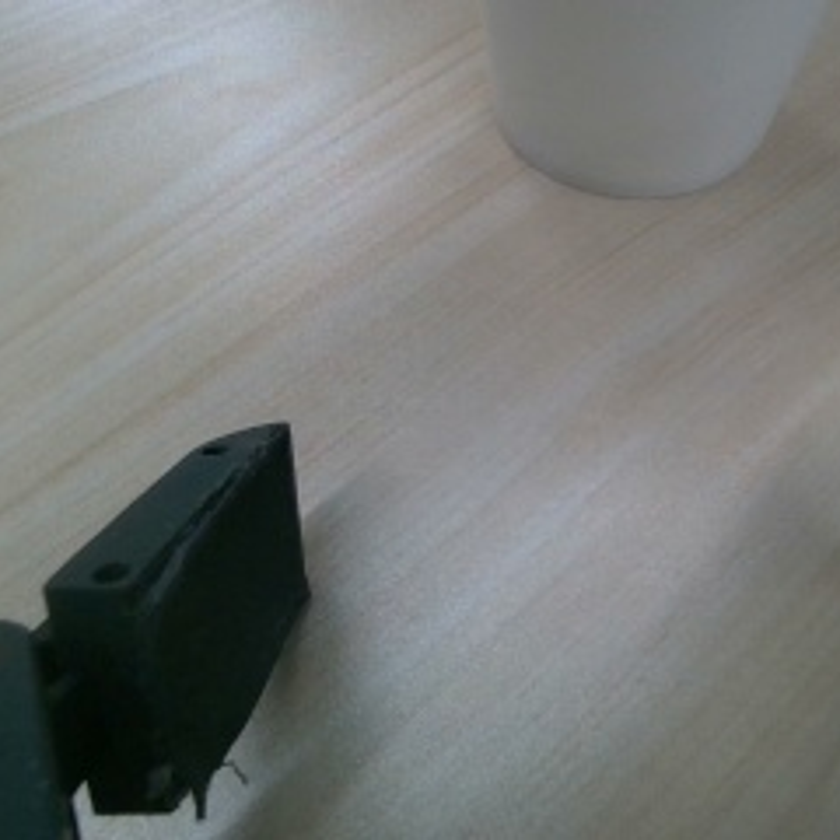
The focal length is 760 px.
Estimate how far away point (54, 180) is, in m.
0.14
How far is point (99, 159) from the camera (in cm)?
14.4
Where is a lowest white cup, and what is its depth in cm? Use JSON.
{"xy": [642, 82], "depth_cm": 11.8}
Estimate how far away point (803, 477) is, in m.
0.11
